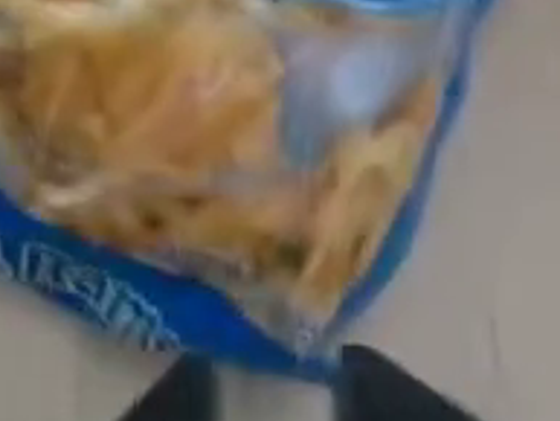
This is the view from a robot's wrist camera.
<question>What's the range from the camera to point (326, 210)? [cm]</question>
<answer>about 12.5 centimeters</answer>
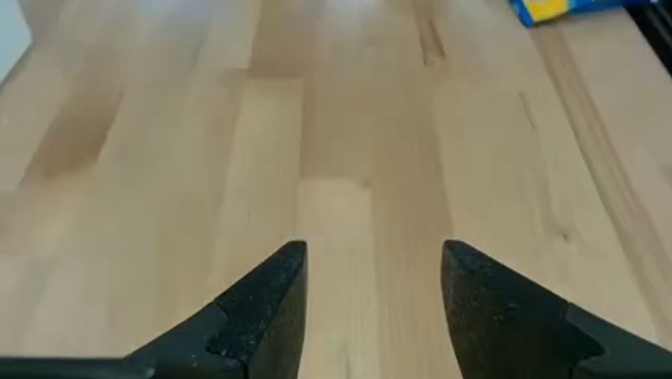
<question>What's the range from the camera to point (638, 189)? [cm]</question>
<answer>about 31.0 centimeters</answer>
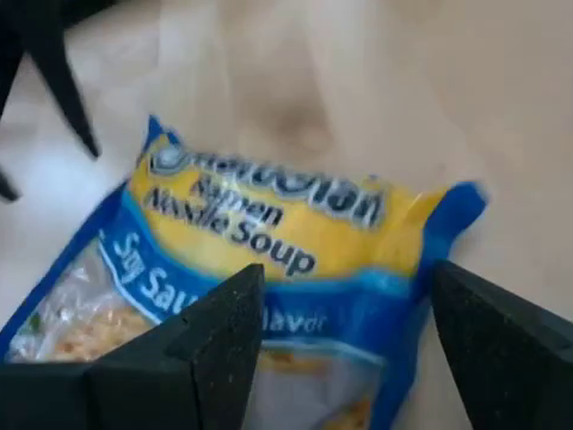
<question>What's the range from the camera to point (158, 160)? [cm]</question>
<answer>about 14.2 centimeters</answer>
